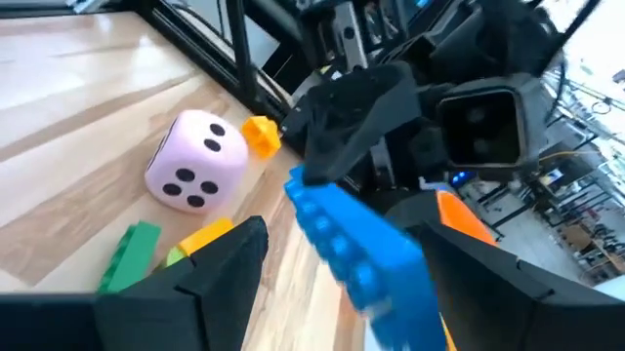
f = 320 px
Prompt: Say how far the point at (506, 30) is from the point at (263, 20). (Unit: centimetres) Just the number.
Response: 77.7

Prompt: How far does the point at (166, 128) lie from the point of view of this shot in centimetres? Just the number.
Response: 39.6

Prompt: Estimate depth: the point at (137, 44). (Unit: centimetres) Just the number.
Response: 46.2

